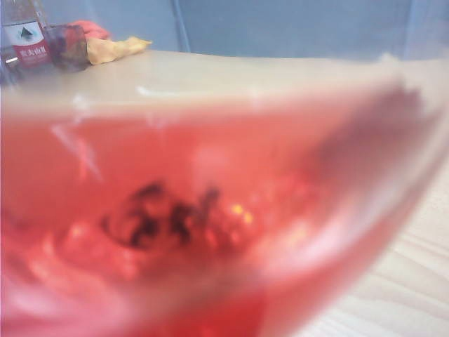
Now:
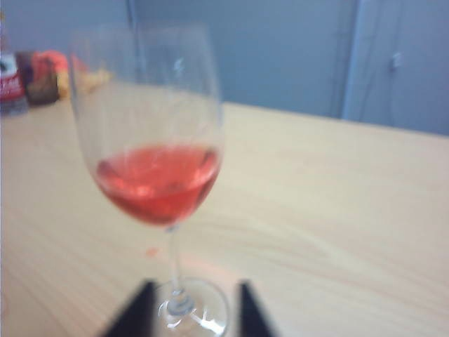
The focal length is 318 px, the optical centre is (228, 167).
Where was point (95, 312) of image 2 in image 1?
out of view
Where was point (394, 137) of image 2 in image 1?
out of view
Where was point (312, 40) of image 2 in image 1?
out of view
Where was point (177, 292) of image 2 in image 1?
out of view
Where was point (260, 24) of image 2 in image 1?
out of view
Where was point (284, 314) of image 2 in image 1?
out of view
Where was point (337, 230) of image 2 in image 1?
out of view
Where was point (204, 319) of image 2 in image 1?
out of view
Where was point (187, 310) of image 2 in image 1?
out of view
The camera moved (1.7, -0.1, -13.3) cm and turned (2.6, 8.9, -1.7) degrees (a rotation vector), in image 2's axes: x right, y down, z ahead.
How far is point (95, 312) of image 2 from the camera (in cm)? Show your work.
Same point in image 1: out of view, so can't triangulate
Estimated depth ≈ 25.9 cm
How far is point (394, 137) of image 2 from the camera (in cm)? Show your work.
Same point in image 1: out of view, so can't triangulate
Estimated depth ≈ 57.5 cm
